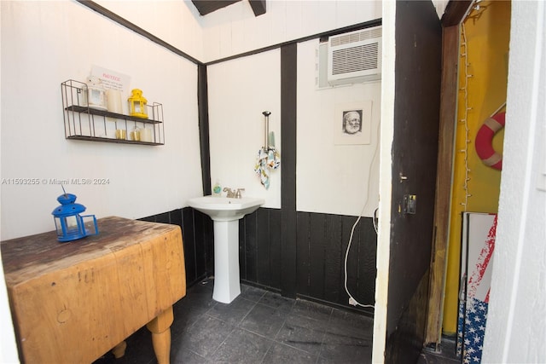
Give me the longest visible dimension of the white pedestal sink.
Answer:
Probably 0.77 meters.
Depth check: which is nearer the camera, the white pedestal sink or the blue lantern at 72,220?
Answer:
The nearer one is the blue lantern.
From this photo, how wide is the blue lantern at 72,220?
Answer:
That'd be about 0.15 meters.
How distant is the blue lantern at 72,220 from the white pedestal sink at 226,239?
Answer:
Approximately 0.94 meters.
